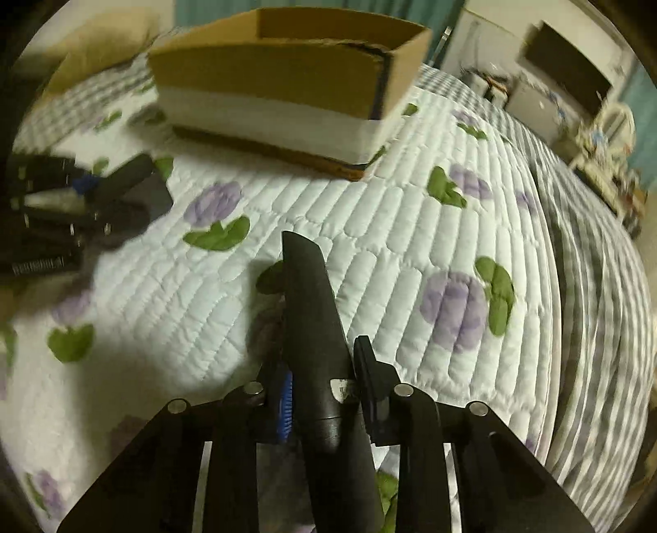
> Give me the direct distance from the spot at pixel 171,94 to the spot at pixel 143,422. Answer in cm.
24.1 centimetres.
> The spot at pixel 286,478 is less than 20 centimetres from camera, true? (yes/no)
Yes.
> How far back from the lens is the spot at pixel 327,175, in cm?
18.7 centimetres.
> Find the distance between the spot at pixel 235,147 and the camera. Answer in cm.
19.1 centimetres.
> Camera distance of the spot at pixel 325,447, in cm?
7.4 centimetres.
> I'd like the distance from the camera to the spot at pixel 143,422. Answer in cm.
9.5 centimetres.
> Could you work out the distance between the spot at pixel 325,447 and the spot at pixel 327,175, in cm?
17.8 centimetres.
